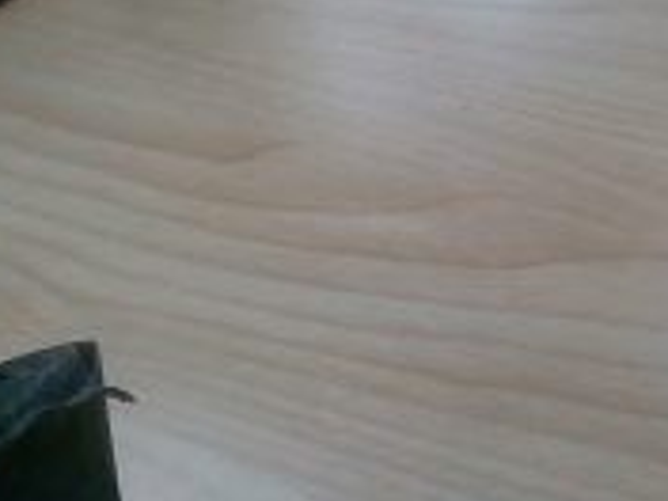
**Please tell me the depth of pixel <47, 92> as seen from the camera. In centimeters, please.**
25.2 cm

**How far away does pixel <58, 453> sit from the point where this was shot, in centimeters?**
8.2 cm

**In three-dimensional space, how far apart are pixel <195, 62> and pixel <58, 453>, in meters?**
0.188 m

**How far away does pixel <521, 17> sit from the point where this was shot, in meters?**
0.250 m

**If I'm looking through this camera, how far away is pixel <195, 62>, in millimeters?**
254 mm

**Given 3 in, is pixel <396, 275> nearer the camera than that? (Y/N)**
N

